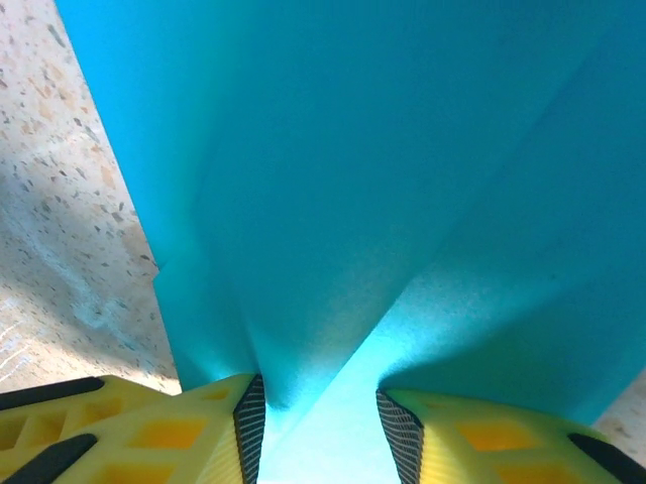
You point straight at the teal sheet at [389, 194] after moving 0.8 cm to the right and 5.4 cm up.
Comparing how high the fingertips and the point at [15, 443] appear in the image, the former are higher.
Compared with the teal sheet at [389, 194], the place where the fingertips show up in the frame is lower.
